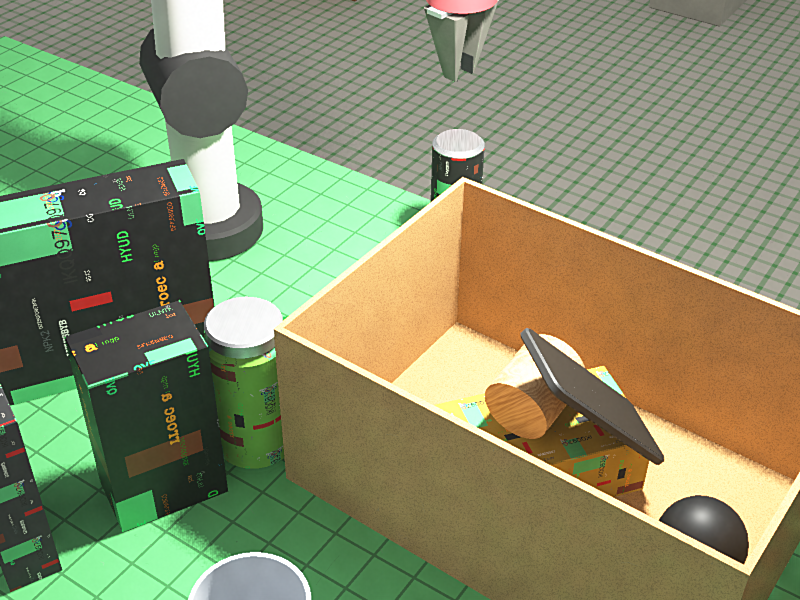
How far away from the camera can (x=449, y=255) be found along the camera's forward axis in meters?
1.028

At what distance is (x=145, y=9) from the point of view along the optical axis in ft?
10.640

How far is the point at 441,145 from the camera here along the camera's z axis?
3.639 feet

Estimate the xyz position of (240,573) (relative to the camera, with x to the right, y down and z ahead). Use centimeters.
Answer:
(-11.1, 19.1, 76.9)

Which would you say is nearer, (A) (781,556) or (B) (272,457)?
(A) (781,556)

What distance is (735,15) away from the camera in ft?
10.641

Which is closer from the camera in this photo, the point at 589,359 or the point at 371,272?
the point at 371,272

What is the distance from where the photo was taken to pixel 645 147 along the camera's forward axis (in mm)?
2675

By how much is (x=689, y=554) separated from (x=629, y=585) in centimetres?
6.7

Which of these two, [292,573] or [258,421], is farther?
[258,421]

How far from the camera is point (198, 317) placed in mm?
1032

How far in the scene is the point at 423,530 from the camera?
2.816 ft

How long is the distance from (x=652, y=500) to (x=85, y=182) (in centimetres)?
55.6

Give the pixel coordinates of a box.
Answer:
[150, 413]

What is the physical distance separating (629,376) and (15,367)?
1.809 feet

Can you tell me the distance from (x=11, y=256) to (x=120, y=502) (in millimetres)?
225

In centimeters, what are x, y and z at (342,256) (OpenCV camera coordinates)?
(-6.2, -4.7, 118.7)

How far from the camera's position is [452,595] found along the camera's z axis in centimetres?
85.5

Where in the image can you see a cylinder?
(525, 394)
